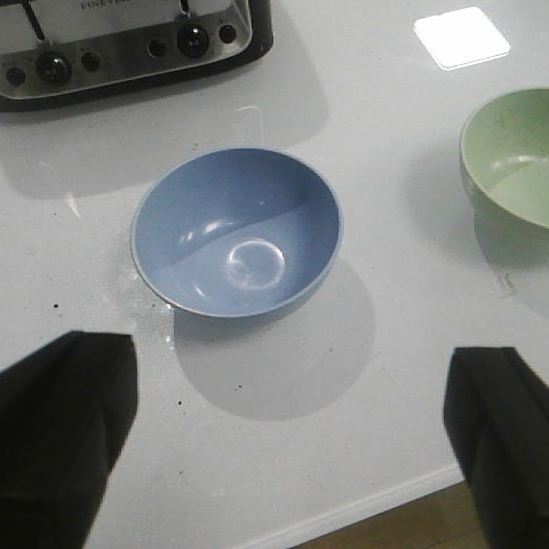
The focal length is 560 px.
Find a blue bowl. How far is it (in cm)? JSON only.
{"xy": [236, 237], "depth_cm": 41.3}
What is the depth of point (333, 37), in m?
0.552
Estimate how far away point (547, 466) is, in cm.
7.7
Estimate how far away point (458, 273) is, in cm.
39.4
